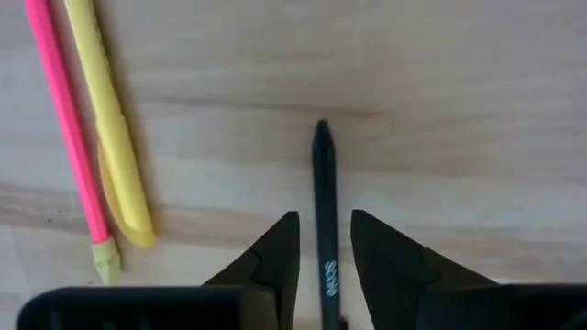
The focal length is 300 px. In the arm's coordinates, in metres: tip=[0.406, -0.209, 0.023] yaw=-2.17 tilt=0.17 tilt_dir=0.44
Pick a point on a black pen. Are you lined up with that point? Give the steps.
Black pen: pixel (324, 183)
Where the gripper would land: (327, 194)
Offset right in the picture ≈ -0.002 m
Offset up in the picture ≈ 0.005 m
Picture right, in the arm's axes = (cos(yaw), sin(yaw)) = (cos(-2.17), sin(-2.17)) = (-0.564, -0.826)
Picture up, in the arm's axes = (-sin(yaw), cos(yaw)) = (0.826, -0.564)
Move = offset right * picture right + offset up * picture up = -0.002 * (-0.564, -0.826) + 0.005 * (0.826, -0.564) = (0.005, -0.001) m
Goal = tip + move = (0.406, -0.209) + (0.005, -0.001) = (0.411, -0.210) m
Length of the move = sqrt(0.005^2 + (-0.001)^2) = 0.005 m
Lined up (within 0.02 m)? 0.005 < 0.02, so yes
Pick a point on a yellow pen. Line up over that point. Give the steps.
Yellow pen: pixel (105, 129)
Where the gripper would land: (327, 194)
Offset right in the picture ≈ -0.105 m
Offset up in the picture ≈ 0.028 m
Picture right, in the arm's axes = (cos(yaw), sin(yaw)) = (cos(-2.17), sin(-2.17)) = (-0.564, -0.826)
Picture up, in the arm's axes = (-sin(yaw), cos(yaw)) = (0.826, -0.564)
Move = offset right * picture right + offset up * picture up = -0.105 * (-0.564, -0.826) + 0.028 * (0.826, -0.564) = (0.082, 0.071) m
Goal = tip + move = (0.406, -0.209) + (0.082, 0.071) = (0.488, -0.138) m
Length of the move = sqrt(0.082^2 + 0.071^2) = 0.108 m
Lined up already (within 0.02 m)? 0.108 >= 0.02, so no
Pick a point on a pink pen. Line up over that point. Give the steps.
Pink pen: pixel (65, 120)
Where the gripper would land: (327, 194)
Offset right in the picture ≈ -0.129 m
Offset up in the picture ≈ 0.032 m
Picture right, in the arm's axes = (cos(yaw), sin(yaw)) = (cos(-2.17), sin(-2.17)) = (-0.564, -0.826)
Picture up, in the arm's axes = (-sin(yaw), cos(yaw)) = (0.826, -0.564)
Move = offset right * picture right + offset up * picture up = -0.129 * (-0.564, -0.826) + 0.032 * (0.826, -0.564) = (0.099, 0.089) m
Goal = tip + move = (0.406, -0.209) + (0.099, 0.089) = (0.505, -0.120) m
Length of the move = sqrt(0.099^2 + 0.089^2) = 0.133 m
Lined up already (within 0.02 m)? 0.133 >= 0.02, so no
